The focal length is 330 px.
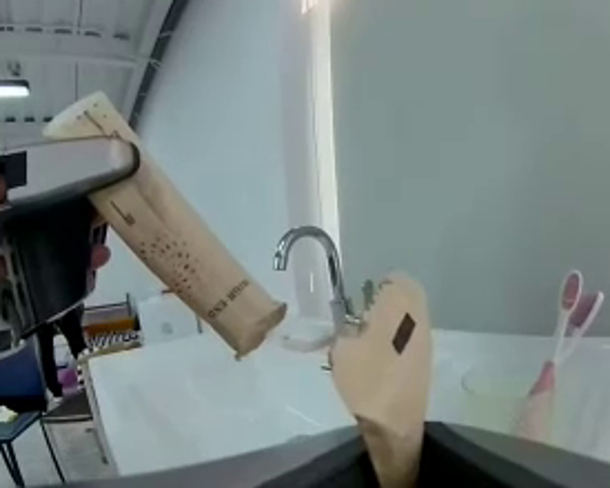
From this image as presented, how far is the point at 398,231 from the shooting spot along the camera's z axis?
83.9cm

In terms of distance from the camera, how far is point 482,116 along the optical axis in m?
0.617

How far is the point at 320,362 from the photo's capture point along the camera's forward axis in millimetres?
677

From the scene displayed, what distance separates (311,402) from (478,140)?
2.019 feet

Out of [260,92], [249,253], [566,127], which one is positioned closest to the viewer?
[566,127]

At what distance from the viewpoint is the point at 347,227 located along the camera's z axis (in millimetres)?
1004

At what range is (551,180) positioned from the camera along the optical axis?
50.5 cm

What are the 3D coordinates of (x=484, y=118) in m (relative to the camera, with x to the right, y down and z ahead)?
(0.365, -0.275, 0.612)

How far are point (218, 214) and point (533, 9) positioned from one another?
144.6 centimetres

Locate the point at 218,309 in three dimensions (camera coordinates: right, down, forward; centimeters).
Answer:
(-5.4, 4.0, 21.3)

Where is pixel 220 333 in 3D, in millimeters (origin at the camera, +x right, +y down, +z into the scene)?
(-55, 56, 216)

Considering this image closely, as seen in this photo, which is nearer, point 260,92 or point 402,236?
point 402,236

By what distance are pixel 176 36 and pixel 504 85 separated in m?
2.477

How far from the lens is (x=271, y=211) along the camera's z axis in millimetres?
1178

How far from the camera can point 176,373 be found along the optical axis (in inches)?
29.95

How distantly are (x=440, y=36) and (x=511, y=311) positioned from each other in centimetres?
67.2

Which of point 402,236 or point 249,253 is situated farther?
point 249,253

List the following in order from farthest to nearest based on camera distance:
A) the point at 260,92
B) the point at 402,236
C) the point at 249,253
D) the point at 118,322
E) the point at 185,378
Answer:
the point at 118,322 > the point at 249,253 > the point at 260,92 > the point at 402,236 > the point at 185,378

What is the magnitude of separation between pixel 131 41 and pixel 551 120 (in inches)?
125.80

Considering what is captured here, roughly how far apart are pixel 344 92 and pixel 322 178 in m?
0.278

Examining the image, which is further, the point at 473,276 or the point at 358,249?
the point at 358,249

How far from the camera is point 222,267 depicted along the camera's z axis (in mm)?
221

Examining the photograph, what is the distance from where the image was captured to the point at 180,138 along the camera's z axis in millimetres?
2121
